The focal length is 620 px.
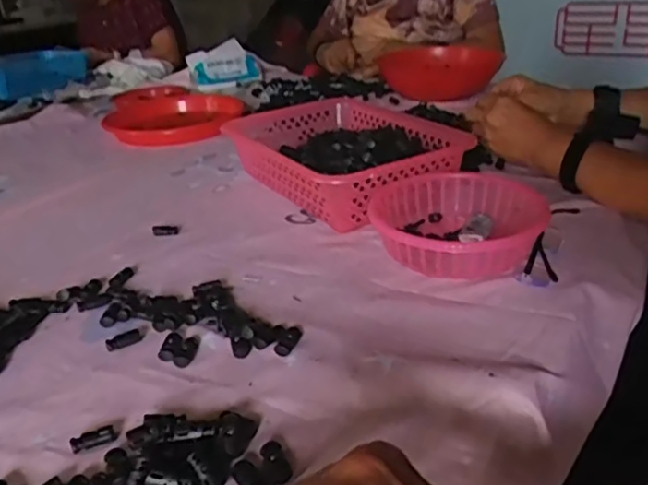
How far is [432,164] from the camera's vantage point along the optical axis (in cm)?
65.0

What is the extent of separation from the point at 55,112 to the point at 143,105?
0.518 feet

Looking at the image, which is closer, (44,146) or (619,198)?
(619,198)

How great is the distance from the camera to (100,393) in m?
0.453

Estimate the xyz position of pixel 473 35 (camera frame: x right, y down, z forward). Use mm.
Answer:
(313, -435, 1291)

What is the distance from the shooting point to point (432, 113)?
0.997 metres

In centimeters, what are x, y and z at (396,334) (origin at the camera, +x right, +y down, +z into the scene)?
(5.7, 7.2, 48.5)

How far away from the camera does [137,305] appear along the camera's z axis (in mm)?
540

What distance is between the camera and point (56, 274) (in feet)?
2.023

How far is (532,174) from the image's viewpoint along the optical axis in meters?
0.753

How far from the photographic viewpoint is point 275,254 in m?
0.628

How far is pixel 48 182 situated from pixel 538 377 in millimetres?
704

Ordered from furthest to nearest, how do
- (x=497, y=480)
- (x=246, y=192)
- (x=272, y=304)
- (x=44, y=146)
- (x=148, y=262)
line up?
(x=44, y=146)
(x=246, y=192)
(x=148, y=262)
(x=272, y=304)
(x=497, y=480)

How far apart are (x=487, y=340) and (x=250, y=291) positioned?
216mm

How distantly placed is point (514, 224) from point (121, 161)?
1.867ft

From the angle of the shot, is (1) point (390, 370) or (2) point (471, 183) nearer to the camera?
(1) point (390, 370)

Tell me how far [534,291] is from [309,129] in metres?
0.439

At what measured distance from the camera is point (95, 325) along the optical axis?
532 millimetres

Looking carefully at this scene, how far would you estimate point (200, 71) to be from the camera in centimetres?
126.8

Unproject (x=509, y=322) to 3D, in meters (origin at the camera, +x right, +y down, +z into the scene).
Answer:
(0.150, 0.065, 0.500)

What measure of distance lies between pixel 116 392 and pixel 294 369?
13.2cm

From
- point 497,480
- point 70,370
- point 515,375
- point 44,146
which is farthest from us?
point 44,146
